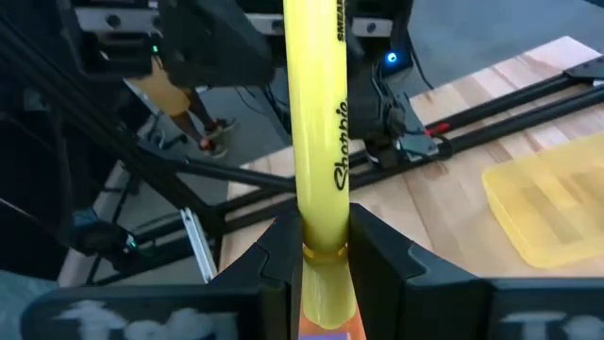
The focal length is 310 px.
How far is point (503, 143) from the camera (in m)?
0.499
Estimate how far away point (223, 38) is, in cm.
12.4
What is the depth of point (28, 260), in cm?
198.8
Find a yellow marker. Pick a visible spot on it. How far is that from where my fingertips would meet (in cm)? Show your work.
Where the fingertips would meet: at (329, 220), depth ~ 10.9 cm
Yellow marker: at (315, 20), depth ~ 8.3 cm
Ahead = object depth - fingertip depth = 8.3 - 10.9 = -2.6 cm
Right of the fingertips ~ -0.6 cm
Down from the fingertips ~ -5.8 cm
Distance = sqrt(ahead**2 + right**2 + down**2) = sqrt((-2.6)**2 + (-0.6)**2 + (-5.8)**2) = 6.4 cm
